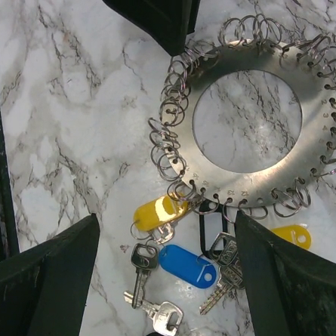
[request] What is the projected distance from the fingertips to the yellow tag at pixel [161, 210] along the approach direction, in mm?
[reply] About 60 mm.
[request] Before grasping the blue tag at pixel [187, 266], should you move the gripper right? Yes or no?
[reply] Yes.
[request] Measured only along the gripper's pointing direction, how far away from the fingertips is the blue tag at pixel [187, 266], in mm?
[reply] About 20 mm.
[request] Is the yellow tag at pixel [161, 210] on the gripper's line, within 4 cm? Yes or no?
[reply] No.
